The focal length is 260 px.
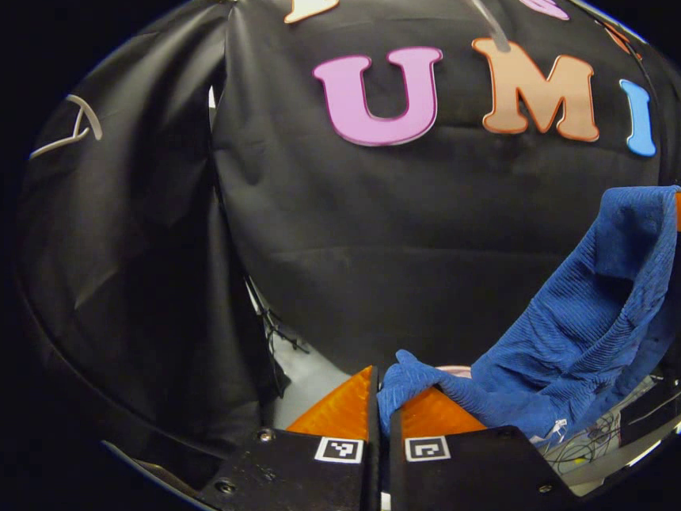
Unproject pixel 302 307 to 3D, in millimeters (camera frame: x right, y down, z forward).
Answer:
(-135, 204, 859)

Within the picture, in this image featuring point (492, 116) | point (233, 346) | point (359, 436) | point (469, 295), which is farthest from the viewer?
point (233, 346)

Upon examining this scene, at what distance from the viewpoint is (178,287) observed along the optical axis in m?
0.625

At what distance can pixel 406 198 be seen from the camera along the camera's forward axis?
605 millimetres

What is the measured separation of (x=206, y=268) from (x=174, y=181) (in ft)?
1.076

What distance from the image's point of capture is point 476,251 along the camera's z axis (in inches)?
22.68

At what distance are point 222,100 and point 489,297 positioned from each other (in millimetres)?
1068

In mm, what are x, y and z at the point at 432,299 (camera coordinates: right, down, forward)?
(258, 141, 670)

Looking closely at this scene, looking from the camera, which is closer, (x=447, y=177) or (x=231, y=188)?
(x=447, y=177)

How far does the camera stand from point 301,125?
578 mm

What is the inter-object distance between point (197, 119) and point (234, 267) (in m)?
0.588

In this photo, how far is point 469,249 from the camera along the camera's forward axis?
1.911ft

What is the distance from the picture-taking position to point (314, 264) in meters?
0.760

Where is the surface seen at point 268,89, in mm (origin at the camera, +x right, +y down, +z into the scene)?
(-227, -521, 547)

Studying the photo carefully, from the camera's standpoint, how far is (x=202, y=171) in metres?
0.702

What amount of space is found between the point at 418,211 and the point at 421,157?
0.517 feet

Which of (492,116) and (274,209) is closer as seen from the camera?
(492,116)

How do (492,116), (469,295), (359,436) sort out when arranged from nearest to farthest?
(359,436), (492,116), (469,295)

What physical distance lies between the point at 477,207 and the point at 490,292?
263 mm

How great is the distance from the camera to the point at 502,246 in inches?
21.14

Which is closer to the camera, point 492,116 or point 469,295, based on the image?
point 492,116

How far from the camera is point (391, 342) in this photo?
0.780 metres

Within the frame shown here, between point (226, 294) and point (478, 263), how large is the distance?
2.541ft
